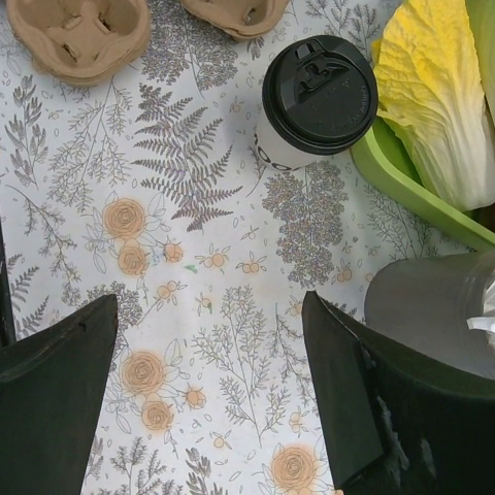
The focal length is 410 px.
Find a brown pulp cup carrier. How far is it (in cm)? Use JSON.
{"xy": [79, 40], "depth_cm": 38.1}
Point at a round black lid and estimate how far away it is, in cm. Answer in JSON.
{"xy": [320, 95], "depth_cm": 29.8}
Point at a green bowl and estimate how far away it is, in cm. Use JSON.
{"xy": [382, 159], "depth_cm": 33.8}
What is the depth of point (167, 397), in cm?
37.9
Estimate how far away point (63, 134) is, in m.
0.390
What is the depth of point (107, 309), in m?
0.137
